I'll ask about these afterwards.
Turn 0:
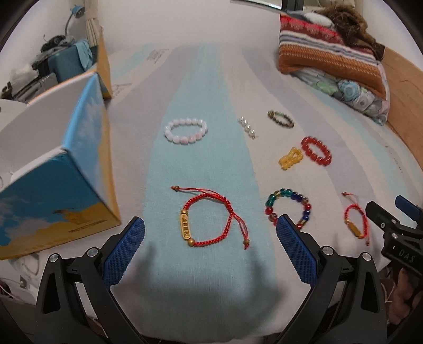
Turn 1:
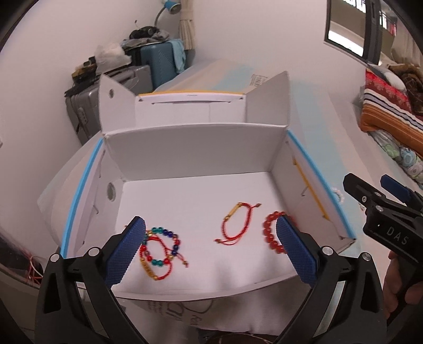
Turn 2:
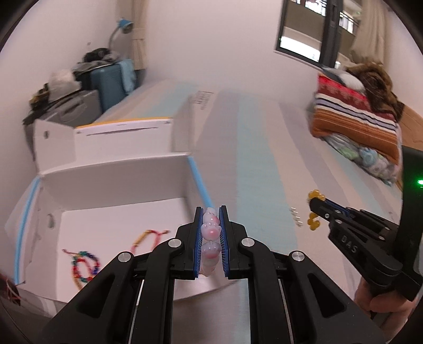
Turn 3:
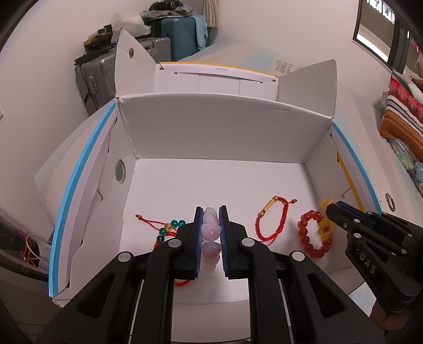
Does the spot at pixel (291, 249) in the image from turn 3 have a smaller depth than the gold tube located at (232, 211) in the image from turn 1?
yes
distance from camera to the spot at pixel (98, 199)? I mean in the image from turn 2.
around 11.2 in
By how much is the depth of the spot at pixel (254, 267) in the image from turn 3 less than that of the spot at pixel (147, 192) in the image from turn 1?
9.3 in
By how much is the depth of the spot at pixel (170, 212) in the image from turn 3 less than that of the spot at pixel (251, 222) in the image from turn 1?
2.0 in
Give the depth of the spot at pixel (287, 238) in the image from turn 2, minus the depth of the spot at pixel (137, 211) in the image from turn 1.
1.8 in
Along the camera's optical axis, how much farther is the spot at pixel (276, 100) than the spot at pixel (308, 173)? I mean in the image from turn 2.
around 21.8 in
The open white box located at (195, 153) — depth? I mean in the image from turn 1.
around 11.2 in
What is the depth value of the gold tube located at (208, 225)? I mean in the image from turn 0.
around 6.7 in
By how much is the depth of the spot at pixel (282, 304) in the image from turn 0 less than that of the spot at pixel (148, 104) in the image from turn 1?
12.1 in
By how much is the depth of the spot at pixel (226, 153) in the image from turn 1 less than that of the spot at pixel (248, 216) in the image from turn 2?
2.1 in
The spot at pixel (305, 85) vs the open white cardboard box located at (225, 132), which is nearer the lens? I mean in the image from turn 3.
the open white cardboard box located at (225, 132)
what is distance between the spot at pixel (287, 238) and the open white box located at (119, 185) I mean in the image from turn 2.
around 14.7 in
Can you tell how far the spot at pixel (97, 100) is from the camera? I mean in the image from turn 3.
around 19.6 in
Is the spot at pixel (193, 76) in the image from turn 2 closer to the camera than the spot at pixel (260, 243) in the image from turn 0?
no
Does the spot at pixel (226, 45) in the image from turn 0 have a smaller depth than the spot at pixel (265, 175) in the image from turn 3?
no
